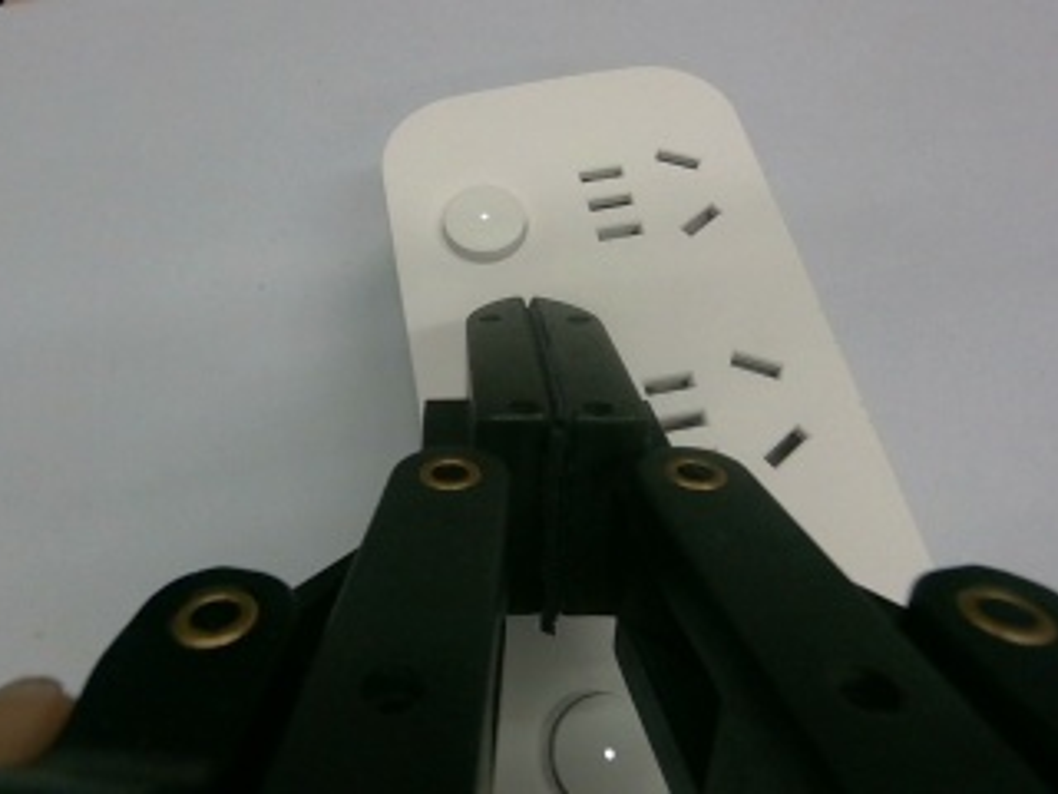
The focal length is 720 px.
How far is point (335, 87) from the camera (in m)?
0.184
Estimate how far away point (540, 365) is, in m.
0.089
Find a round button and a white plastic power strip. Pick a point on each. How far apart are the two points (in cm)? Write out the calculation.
Round button: pixel (484, 220), depth ~ 12.4 cm
White plastic power strip: pixel (699, 282), depth ~ 12.0 cm
Gap across the image ~ 3.8 cm
Depth gap = 12.4 - 12.0 = 0.4 cm
Distance = sqrt(gap across the image**2 + depth gap**2) = sqrt(3.8**2 + 0.4**2) = 3.8 cm
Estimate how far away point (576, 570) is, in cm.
8.2
